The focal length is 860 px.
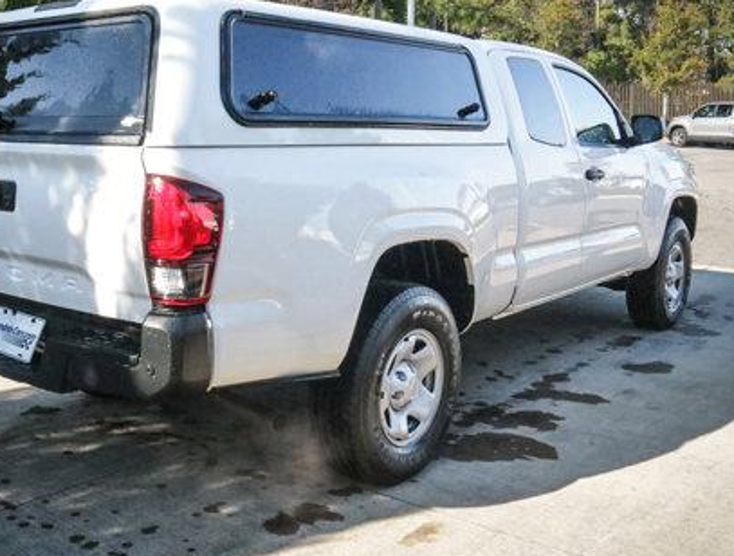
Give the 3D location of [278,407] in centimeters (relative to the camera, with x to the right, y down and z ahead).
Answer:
(-48, 69, 466)

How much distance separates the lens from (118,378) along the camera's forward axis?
9.69ft

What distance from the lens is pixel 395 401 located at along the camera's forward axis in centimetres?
381

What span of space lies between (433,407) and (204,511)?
45.1 inches

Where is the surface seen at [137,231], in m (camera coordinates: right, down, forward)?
(-0.77, -0.15, 2.85)

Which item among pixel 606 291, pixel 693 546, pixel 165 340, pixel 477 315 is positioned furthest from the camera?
pixel 606 291

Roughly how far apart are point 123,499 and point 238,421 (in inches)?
40.9

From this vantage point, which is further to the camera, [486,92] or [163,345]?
[486,92]

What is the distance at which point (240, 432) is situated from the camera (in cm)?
433

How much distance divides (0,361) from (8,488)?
1.99 feet

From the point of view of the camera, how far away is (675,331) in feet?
21.8

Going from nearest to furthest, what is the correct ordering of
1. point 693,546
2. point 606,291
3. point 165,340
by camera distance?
1. point 165,340
2. point 693,546
3. point 606,291

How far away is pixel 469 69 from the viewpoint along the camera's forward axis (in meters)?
4.46

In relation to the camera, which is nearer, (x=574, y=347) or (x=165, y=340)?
(x=165, y=340)

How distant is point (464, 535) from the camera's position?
11.0 ft

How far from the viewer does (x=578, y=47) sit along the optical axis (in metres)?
50.8

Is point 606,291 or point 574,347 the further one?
point 606,291

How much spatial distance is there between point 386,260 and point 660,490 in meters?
1.49

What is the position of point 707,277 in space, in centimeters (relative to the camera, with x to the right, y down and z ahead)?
(333, -2, 884)

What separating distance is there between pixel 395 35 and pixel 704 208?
39.2ft

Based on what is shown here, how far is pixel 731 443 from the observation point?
4369 mm

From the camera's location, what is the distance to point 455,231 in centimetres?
397

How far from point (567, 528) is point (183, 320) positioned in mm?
1692
